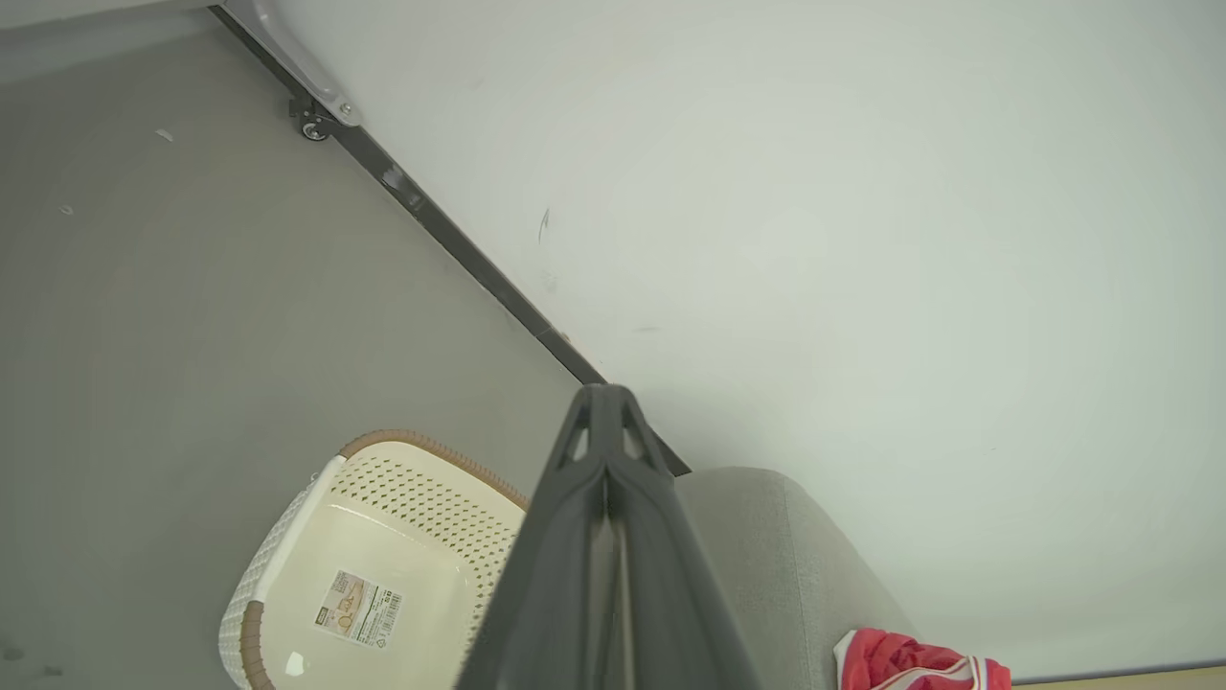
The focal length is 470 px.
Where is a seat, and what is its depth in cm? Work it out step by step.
Location: (767, 546)
Edge pixels: (710, 469), (833, 650)
Apparent size = √((833 − 710)² + (650 − 469)²) = 219 px
True size ≈ 29.6 cm
Distance from the camera = focal length × true size ÷ apparent size = 470 × 29.6 ÷ 219 = 63.5 cm
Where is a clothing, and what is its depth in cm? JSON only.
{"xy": [909, 664], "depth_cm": 54.0}
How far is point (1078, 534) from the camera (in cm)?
107.0
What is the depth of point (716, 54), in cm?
59.9
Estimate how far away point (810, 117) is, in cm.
62.6
